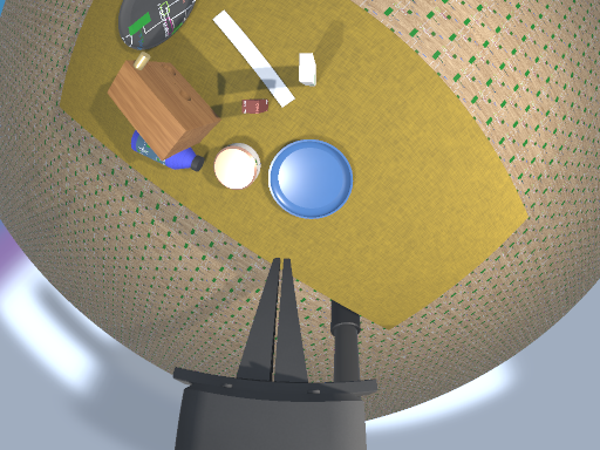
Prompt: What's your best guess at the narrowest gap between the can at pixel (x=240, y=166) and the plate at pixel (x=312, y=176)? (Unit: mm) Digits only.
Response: 18

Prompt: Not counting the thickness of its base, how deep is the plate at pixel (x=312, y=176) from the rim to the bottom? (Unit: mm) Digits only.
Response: 11

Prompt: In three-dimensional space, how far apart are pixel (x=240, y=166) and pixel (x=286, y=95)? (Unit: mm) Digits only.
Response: 149

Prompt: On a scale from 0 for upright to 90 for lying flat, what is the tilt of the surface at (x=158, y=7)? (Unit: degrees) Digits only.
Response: 90

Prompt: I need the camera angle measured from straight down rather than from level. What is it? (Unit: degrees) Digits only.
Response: 31

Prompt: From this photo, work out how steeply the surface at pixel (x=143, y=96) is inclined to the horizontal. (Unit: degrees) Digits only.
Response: 0

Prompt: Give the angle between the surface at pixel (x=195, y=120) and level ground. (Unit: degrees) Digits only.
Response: 90

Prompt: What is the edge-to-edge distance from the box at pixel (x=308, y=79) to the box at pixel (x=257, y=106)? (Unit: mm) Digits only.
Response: 69

